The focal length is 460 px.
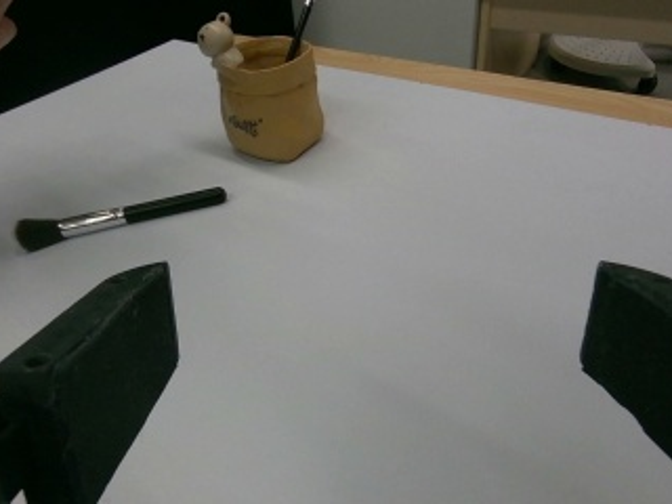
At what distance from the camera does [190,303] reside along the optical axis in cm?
26.8

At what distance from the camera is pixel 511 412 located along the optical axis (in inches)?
7.77

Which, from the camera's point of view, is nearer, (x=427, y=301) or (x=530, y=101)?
(x=427, y=301)

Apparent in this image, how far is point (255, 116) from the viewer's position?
0.35 m

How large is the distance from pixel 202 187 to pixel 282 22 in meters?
1.38

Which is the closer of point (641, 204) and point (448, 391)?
point (448, 391)

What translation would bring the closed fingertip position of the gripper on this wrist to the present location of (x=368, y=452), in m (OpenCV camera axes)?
(0.005, 0.078, 0.079)

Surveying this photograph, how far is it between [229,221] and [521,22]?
4.464 ft

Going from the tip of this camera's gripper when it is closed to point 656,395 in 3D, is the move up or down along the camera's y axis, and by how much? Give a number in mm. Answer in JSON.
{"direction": "down", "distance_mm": 18}

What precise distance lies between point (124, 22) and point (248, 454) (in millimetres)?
1222

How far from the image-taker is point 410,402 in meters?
0.21

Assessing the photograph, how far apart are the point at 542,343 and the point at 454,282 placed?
0.06 meters

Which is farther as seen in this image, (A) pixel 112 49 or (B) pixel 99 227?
(A) pixel 112 49

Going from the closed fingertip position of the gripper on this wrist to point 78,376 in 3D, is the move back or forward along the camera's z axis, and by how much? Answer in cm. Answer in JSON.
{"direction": "back", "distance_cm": 5.1}

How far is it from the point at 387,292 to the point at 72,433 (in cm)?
20.6

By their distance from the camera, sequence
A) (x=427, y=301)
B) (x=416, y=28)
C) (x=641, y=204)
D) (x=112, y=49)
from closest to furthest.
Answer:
(x=427, y=301) → (x=641, y=204) → (x=112, y=49) → (x=416, y=28)

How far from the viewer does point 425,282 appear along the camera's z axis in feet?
0.85

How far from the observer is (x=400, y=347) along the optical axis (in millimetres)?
228

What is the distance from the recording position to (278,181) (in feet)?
1.16

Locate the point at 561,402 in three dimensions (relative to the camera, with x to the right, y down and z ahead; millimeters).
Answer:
(99, 66, 198)

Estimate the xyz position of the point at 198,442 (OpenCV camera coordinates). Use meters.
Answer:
(-0.061, 0.085, 0.203)

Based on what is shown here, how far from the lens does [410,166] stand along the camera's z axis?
348 millimetres

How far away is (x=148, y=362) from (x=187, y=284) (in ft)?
0.68

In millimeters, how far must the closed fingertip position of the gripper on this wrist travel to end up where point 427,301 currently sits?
144

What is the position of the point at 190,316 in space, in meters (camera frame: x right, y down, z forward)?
(-0.083, 0.037, 0.260)

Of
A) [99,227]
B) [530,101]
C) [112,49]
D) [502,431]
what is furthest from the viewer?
[112,49]

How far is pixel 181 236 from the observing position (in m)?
0.32
